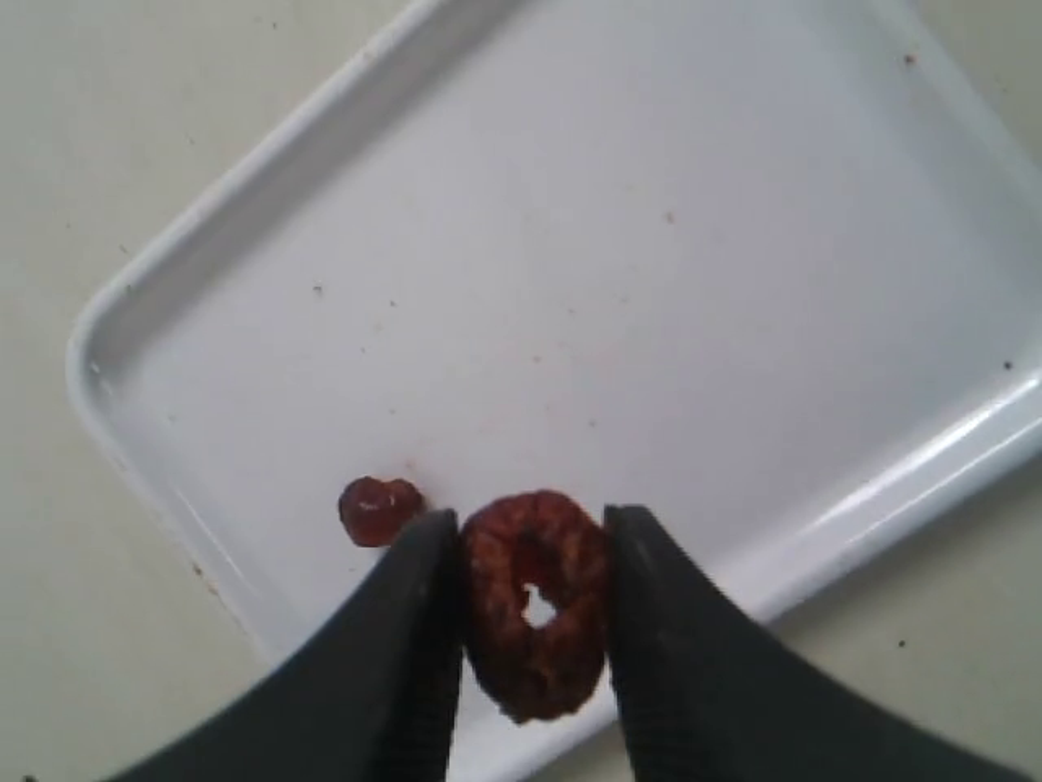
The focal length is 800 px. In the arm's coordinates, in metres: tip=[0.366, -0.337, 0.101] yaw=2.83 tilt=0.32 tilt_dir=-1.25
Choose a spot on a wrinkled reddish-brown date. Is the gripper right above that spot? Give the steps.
Wrinkled reddish-brown date: pixel (533, 538)
Where the gripper would land: (529, 568)
Gap right in the image ~ 0.002 m
Gap up in the image ~ 0.008 m
Image right, in the arm's axes = (cos(yaw), sin(yaw)) = (cos(2.83), sin(2.83)) = (-0.952, 0.307)
Image up, in the arm's axes = (-sin(yaw), cos(yaw)) = (-0.307, -0.952)
Move = gap right * image right + gap up * image up = 0.002 * (-0.952, 0.307) + 0.008 * (-0.307, -0.952) = (-0.004, -0.007) m
New position = tip + move = (0.366, -0.337) + (-0.004, -0.007) = (0.362, -0.344) m
Distance to move = sqrt((-0.004)**2 + (-0.007)**2) = 0.008 m
Lined up (within 0.02 m)? 0.008 < 0.02, so yes
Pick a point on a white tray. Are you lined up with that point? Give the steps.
White tray: pixel (692, 259)
Where the gripper would land: (529, 568)
Gap right in the image ~ 0.025 m
Gap up in the image ~ 0.048 m
Image right, in the arm's axes = (cos(yaw), sin(yaw)) = (cos(2.83), sin(2.83)) = (-0.952, 0.307)
Image up, in the arm's axes = (-sin(yaw), cos(yaw)) = (-0.307, -0.952)
Move = gap right * image right + gap up * image up = 0.025 * (-0.952, 0.307) + 0.048 * (-0.307, -0.952) = (-0.039, -0.038) m
New position = tip + move = (0.366, -0.337) + (-0.039, -0.038) = (0.327, -0.375) m
Distance to move = sqrt((-0.039)**2 + (-0.038)**2) = 0.054 m
Lined up (within 0.02 m)? 0.054 >= 0.02, so no
